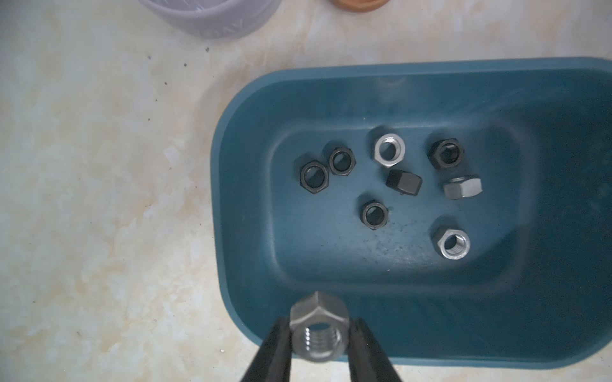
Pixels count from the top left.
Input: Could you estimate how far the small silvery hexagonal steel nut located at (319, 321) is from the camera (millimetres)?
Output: 85 mm
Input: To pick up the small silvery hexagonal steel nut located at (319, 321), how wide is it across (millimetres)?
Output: 23 mm
